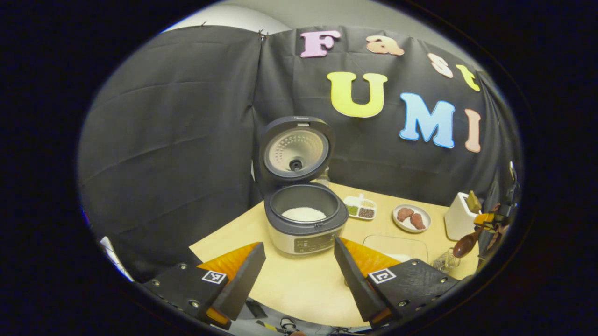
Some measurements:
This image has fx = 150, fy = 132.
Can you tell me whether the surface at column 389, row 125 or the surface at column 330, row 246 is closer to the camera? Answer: the surface at column 330, row 246
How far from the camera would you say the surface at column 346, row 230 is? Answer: 49.8 cm
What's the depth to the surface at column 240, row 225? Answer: 53.2 cm
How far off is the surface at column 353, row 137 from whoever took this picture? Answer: 79.1 cm
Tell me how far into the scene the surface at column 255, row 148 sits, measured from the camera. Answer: 107.0 cm
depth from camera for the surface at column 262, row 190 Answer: 117.2 cm
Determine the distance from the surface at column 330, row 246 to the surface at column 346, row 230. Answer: 14.3 cm
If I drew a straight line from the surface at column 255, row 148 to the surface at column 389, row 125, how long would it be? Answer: 91.5 cm
